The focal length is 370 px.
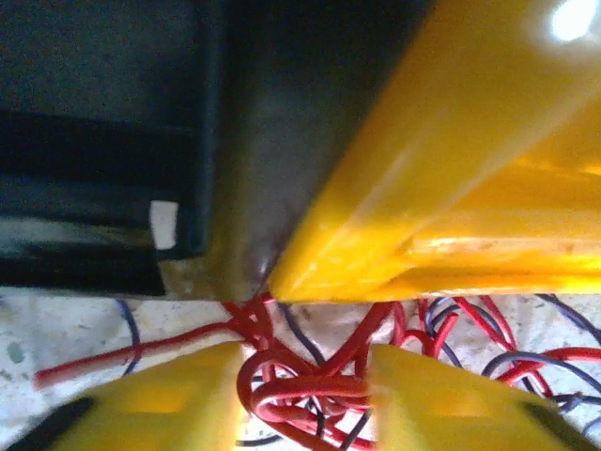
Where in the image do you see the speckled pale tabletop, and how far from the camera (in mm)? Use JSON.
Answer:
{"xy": [56, 328], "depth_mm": 88}

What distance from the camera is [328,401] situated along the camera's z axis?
101mm

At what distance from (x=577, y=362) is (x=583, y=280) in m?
0.08

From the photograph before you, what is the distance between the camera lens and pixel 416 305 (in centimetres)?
10.9

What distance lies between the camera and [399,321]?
10.9 centimetres

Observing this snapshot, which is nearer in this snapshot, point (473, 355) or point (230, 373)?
point (230, 373)

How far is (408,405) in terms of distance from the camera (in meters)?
0.06

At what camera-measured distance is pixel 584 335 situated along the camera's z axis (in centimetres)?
13.0

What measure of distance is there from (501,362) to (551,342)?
2.3 centimetres

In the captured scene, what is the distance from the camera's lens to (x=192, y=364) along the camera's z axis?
0.08 meters

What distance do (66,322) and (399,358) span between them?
0.260 feet

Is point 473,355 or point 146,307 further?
point 473,355

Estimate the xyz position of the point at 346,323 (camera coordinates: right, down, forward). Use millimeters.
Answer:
(13, 29, 106)

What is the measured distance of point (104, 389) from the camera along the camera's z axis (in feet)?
0.22

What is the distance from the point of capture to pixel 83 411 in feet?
0.20

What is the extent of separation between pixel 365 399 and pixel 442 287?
4.7 cm

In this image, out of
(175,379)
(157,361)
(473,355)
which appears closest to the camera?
(175,379)

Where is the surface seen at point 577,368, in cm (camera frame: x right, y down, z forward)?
(9.9, 5.2, 13.0)
